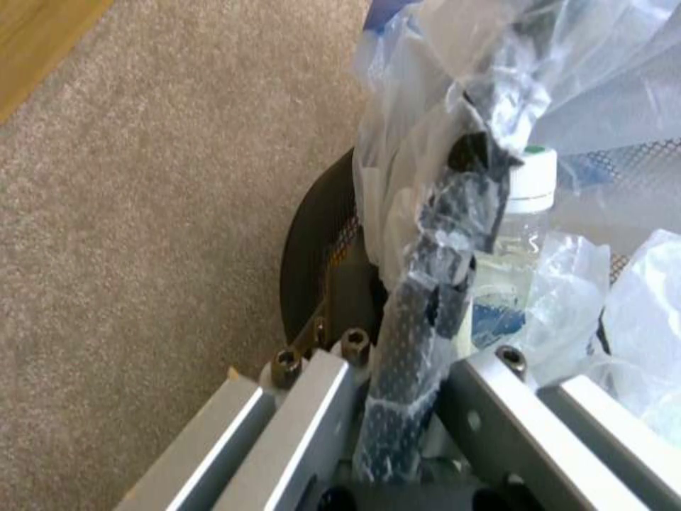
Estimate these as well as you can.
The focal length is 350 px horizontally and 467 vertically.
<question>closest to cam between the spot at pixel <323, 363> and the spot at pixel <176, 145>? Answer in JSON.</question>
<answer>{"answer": "spot at pixel <323, 363>"}</answer>
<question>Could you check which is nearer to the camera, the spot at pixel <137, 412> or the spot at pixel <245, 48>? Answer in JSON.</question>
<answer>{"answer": "spot at pixel <137, 412>"}</answer>
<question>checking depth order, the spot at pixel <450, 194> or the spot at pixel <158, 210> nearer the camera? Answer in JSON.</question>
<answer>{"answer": "spot at pixel <450, 194>"}</answer>
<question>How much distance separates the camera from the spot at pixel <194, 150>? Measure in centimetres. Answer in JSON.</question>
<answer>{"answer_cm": 34.6}</answer>
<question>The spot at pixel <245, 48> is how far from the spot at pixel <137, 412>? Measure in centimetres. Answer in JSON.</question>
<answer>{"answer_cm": 30.4}</answer>
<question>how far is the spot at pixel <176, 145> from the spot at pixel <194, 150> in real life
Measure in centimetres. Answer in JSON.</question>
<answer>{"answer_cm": 1.6}</answer>
